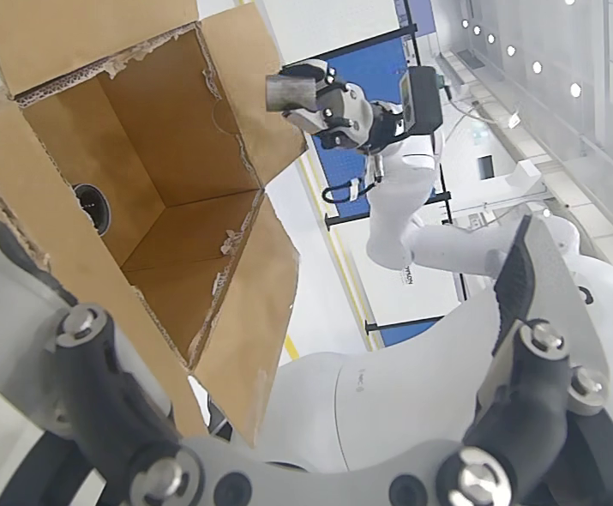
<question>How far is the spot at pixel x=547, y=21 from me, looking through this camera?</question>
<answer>18.3 feet</answer>
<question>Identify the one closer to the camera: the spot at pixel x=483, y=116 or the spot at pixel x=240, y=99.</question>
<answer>the spot at pixel x=240, y=99</answer>
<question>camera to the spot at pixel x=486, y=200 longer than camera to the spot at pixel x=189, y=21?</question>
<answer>yes</answer>
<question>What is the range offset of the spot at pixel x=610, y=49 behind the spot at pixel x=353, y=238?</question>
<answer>2.8 feet</answer>
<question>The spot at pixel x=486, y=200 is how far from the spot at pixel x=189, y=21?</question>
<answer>21.5 feet</answer>
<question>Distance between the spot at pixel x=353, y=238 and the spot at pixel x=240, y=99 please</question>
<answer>11.1 feet</answer>
